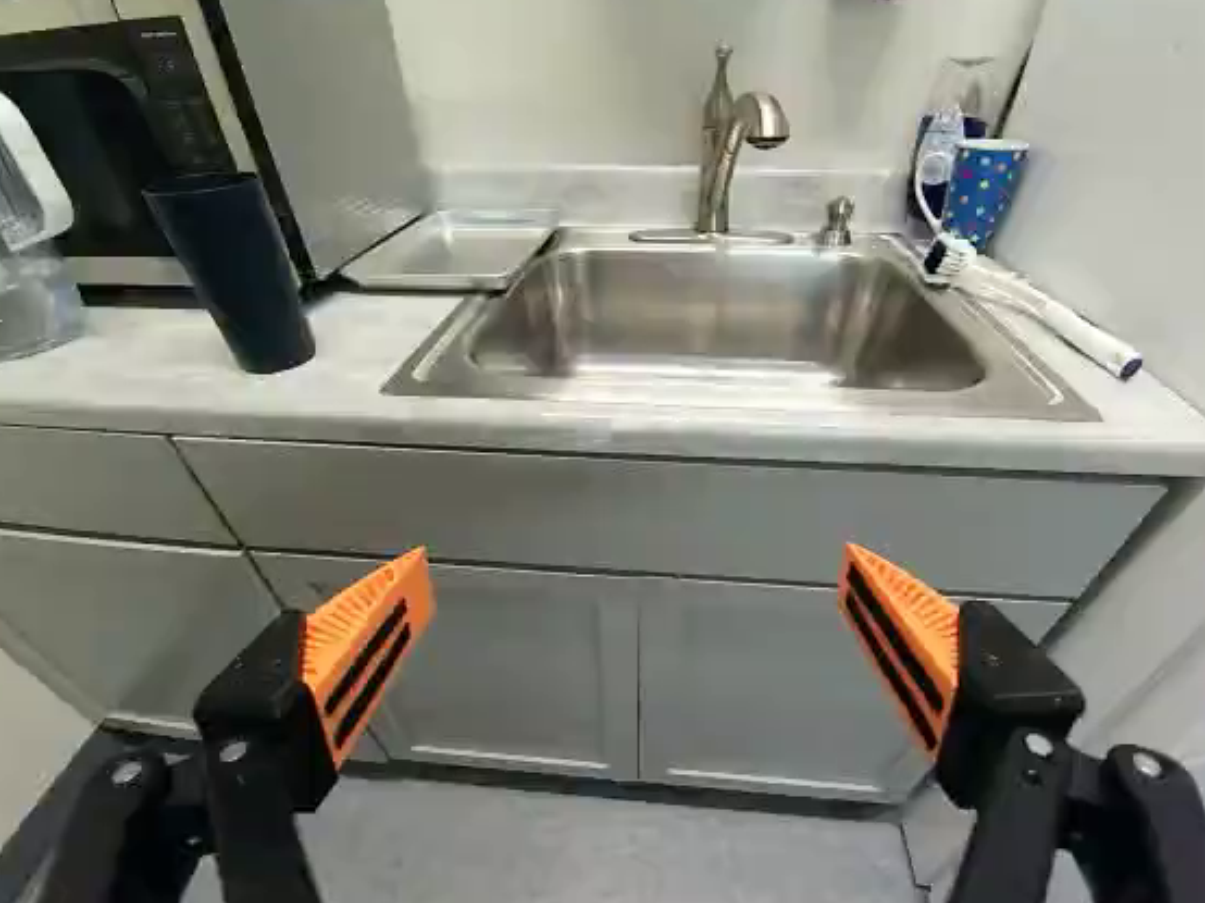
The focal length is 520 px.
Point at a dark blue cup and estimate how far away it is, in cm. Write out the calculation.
Pixel: (235, 273)
Opposite edges: (194, 288), (286, 247)
Apparent size = sqrt((286 - 194)**2 + (288 - 247)**2) = 101 px
Real size ~ 7.8 cm
Distance = focal length * real size / apparent size = 520 * 7.8 / 101 = 40.2 cm
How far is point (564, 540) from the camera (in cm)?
48.7
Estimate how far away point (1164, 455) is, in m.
0.38
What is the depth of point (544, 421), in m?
0.42
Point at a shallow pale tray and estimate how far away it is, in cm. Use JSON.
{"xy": [449, 246], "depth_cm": 76.9}
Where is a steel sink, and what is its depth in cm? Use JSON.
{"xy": [721, 334], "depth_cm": 78.7}
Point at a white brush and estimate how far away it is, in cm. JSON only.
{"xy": [1047, 307], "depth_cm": 52.1}
